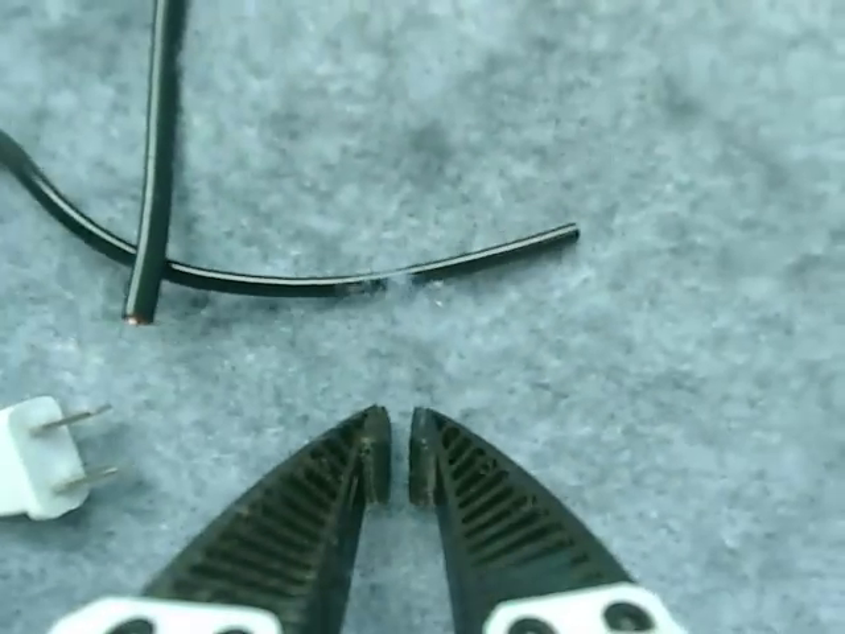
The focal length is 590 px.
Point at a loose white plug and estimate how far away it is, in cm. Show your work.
Position in the image: (40, 456)
Edge pixels: (58, 406), (58, 515)
Apparent size = 515 − 406 = 109 px
True size ≈ 2.2 cm
Distance from the camera = focal length × true size / apparent size = 590 × 2.2 / 109 = 11.9 cm
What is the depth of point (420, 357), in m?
0.120
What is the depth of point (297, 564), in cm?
8.5
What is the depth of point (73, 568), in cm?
12.8
